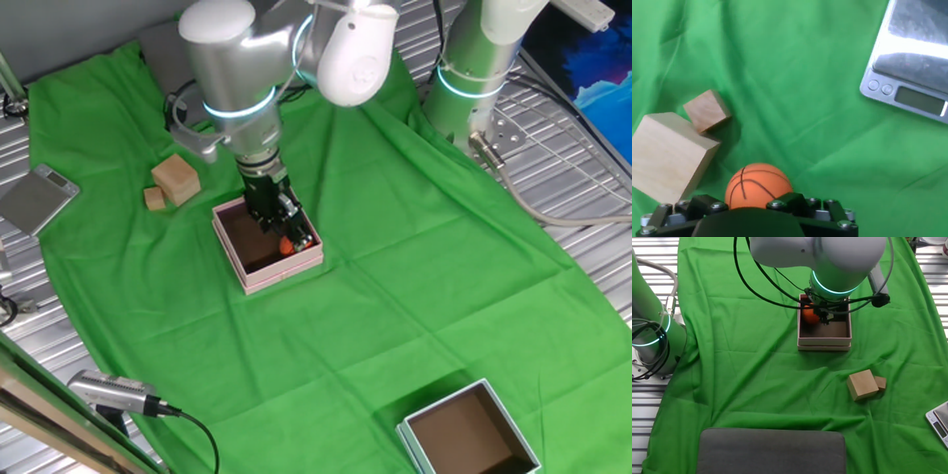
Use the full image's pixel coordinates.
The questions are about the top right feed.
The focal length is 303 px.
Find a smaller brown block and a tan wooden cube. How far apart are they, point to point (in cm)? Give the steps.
Smaller brown block: at (707, 110), depth ≈ 27.7 cm
Tan wooden cube: at (667, 156), depth ≈ 25.1 cm
Gap in the image plane ≈ 4.8 cm
Depth gap = 27.7 - 25.1 = 2.6 cm
Total distance = √(gap in the image plane² + depth gap²) = √(4.8² + 2.6²) = 5.5 cm
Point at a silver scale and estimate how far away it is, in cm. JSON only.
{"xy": [919, 59], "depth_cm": 27.0}
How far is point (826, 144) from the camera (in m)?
0.291
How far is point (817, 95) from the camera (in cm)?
29.2
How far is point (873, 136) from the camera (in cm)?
28.6
